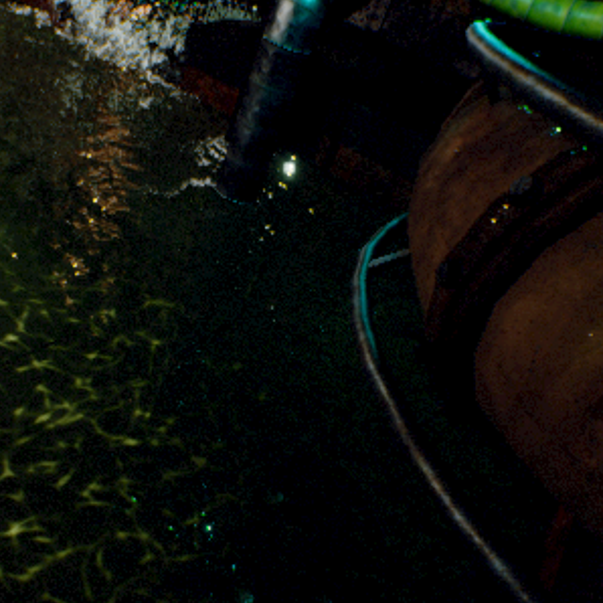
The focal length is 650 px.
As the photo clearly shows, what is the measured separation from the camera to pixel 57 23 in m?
13.2

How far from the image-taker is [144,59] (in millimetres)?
12747

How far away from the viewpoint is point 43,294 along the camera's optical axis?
12007mm

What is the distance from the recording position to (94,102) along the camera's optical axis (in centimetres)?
1363

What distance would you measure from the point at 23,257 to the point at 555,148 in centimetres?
1236

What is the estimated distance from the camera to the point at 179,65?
12203 mm

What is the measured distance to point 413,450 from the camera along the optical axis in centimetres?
213

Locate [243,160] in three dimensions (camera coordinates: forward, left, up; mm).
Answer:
(8616, 797, 1799)

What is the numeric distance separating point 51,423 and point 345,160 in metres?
6.46

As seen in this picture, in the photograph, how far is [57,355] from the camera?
10.9m

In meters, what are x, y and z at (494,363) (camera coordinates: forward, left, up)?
(2.01, -0.57, -0.20)

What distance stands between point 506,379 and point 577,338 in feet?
0.86

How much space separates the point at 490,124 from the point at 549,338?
3.51 ft

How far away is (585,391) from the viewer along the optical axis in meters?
1.73

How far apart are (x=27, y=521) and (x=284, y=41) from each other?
6.93 metres

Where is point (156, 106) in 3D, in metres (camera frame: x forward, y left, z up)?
(12.68, 2.86, 3.73)

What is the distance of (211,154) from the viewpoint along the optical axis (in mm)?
12413

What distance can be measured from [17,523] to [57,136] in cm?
906
